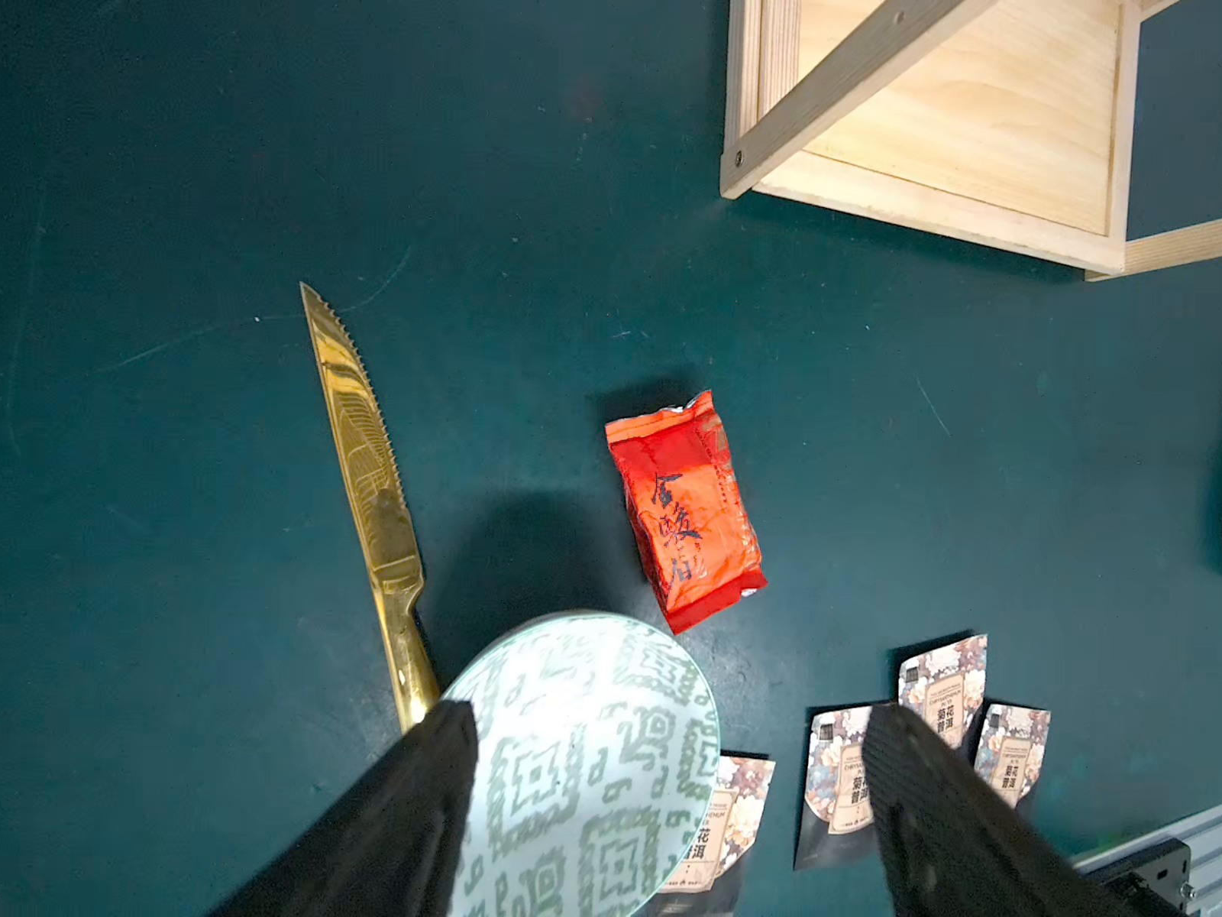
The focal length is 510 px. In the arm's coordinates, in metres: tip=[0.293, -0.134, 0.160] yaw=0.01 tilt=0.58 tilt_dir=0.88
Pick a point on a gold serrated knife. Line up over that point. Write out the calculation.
Gold serrated knife: pixel (362, 444)
Spot straight below the gripper: (543, 549)
Offset right in the image ≈ -0.071 m
Offset up in the image ≈ 0.046 m
Image right, in the arm's axes = (cos(yaw), sin(yaw)) = (cos(0.01), sin(0.01)) = (1.000, 0.010)
Image up, in the arm's axes = (-sin(yaw), cos(yaw)) = (-0.010, 1.000)
Move = offset right × image right + offset up × image up = -0.071 × (1.000, 0.010) + 0.046 × (-0.010, 1.000) = (-0.071, 0.045) m
Goal = tip + move = (0.293, -0.134) + (-0.071, 0.045) = (0.222, -0.089) m
Distance to move = √((-0.071)² + 0.045²) = 0.084 m
Lined up already (within 0.02 m)? 0.084 ≥ 0.02, so no
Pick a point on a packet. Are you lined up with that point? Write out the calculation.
Packet: pixel (667, 447)
Spot straight below the gripper: (543, 549)
Offset right in the image ≈ 0.053 m
Offset up in the image ≈ 0.042 m
Image right, in the arm's axes = (cos(yaw), sin(yaw)) = (cos(0.01), sin(0.01)) = (1.000, 0.010)
Image up, in the arm's axes = (-sin(yaw), cos(yaw)) = (-0.010, 1.000)
Move = offset right × image right + offset up × image up = 0.053 × (1.000, 0.010) + 0.042 × (-0.010, 1.000) = (0.053, 0.043) m
Goal = tip + move = (0.293, -0.134) + (0.053, 0.043) = (0.346, -0.091) m
Distance to move = √(0.053² + 0.043²) = 0.068 m
Lined up (within 0.02 m)? 0.068 ≥ 0.02, so no
